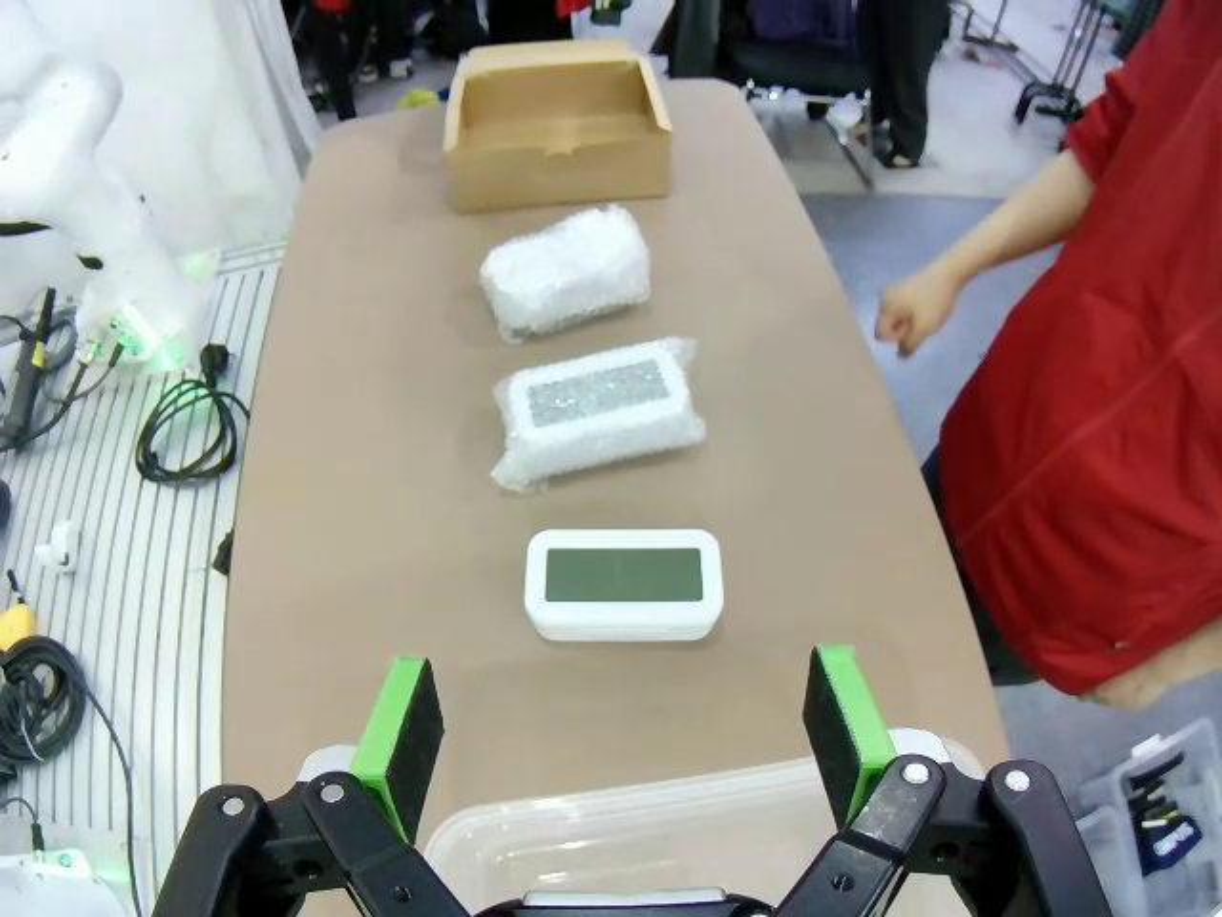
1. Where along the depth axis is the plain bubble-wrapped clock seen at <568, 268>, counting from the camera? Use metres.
roughly 0.606 metres
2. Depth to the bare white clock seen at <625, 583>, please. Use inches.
roughly 18.6 inches
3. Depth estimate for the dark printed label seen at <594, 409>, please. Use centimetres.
roughly 53.5 centimetres
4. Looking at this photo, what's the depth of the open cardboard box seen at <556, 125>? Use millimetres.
roughly 823 millimetres
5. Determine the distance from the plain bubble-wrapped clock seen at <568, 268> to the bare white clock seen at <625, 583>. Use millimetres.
roughly 296 millimetres
